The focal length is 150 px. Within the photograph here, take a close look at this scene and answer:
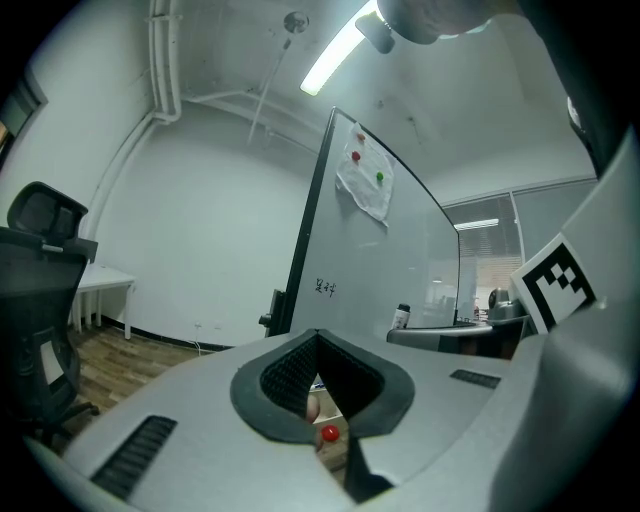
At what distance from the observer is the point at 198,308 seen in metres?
1.521

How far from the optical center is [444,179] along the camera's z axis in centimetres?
163.8

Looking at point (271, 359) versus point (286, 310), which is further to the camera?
point (286, 310)

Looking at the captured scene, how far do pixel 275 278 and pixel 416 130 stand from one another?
125.46 inches

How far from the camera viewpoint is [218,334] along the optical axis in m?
1.623

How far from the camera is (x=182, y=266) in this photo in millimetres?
1443

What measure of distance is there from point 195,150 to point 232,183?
0.758 m

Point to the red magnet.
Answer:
[328, 434]

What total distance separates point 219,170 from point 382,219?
223.5cm

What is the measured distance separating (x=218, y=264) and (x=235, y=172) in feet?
4.170

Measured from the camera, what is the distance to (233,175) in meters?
1.758

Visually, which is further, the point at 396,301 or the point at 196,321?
the point at 196,321

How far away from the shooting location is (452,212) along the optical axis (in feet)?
5.125

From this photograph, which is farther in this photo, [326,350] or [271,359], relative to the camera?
[326,350]

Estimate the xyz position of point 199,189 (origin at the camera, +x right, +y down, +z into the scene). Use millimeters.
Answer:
(-1522, -862, 1535)

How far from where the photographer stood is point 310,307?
28.8 centimetres

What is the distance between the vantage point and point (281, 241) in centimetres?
210.2

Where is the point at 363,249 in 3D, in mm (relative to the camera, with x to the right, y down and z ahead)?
(110, -19, 365)
